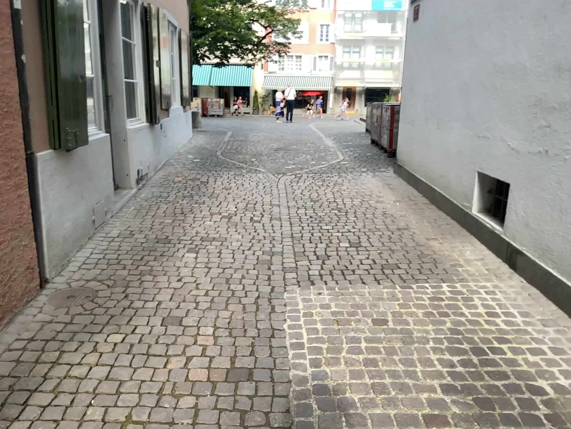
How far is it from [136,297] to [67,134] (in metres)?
1.29

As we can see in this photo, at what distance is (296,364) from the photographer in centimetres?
240

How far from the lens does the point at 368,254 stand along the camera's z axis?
387 centimetres

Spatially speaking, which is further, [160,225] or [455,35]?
[455,35]

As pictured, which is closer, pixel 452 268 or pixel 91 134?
pixel 452 268

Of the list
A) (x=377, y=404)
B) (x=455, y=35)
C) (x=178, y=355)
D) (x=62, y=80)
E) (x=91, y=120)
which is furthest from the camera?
(x=455, y=35)

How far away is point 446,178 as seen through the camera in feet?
16.3

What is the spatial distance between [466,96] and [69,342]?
3934mm

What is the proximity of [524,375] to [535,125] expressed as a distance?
1806mm

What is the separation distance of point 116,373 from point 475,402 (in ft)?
5.48

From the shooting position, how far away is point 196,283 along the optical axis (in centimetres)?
328

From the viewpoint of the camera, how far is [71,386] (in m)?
2.17

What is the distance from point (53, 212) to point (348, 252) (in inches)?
88.2

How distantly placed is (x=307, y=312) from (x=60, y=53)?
237cm

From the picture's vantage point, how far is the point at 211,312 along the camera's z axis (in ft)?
9.49

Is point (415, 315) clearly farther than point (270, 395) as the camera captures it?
Yes

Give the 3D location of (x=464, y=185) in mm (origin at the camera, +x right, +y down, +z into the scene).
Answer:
(1737, -277, 4496)

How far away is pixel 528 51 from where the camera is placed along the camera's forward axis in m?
3.39

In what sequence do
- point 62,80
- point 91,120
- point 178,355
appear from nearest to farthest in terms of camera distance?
point 178,355 → point 62,80 → point 91,120

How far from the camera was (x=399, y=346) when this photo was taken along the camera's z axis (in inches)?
100

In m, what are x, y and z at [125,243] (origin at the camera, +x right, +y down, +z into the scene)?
(-1.30, 0.24, 3.97)

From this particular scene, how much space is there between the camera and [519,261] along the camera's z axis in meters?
3.44

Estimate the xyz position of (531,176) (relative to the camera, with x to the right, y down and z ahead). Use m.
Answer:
(1.76, -0.27, 3.33)
